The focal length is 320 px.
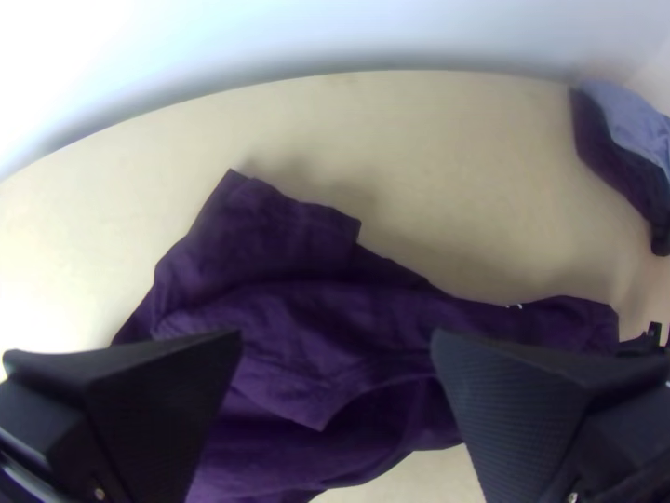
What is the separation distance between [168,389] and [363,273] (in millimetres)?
220

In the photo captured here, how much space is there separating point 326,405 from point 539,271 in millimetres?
295

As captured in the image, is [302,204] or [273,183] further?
[273,183]

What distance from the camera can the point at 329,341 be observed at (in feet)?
0.766

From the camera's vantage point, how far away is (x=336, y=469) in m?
0.222

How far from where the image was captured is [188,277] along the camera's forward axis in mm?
246

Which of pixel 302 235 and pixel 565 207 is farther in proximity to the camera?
pixel 565 207

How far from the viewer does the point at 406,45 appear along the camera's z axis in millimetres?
442

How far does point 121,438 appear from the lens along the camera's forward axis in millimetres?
45

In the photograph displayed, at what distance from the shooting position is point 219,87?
0.456 metres

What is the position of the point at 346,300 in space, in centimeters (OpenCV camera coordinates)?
(0.9, 3.8, 24.6)

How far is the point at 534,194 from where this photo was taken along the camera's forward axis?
36.0 cm

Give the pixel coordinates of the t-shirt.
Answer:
(284, 306)

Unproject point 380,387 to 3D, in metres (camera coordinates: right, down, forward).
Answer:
(0.035, 0.104, 0.231)

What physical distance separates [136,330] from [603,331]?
525 mm

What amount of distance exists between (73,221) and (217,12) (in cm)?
32.8

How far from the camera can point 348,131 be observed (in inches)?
13.88

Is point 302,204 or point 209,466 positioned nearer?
point 209,466
